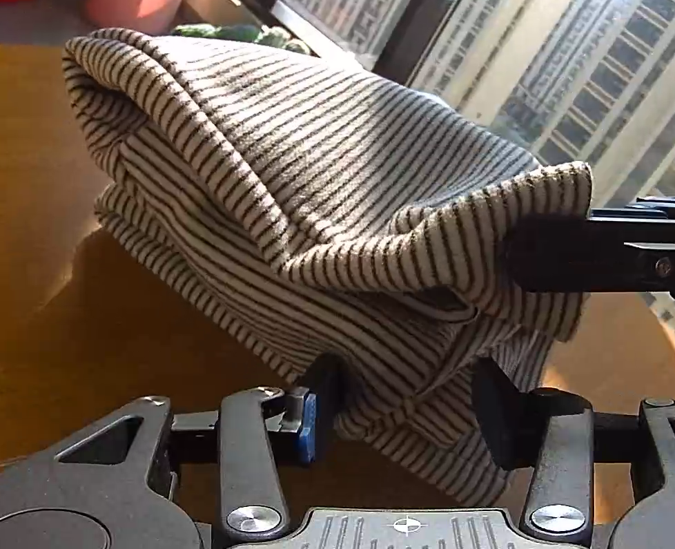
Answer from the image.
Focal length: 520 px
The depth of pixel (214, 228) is 15 cm.
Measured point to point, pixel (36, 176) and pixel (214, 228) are 11 cm apart.
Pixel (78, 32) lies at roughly 141 cm from the camera.
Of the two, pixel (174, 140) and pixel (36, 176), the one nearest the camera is pixel (174, 140).
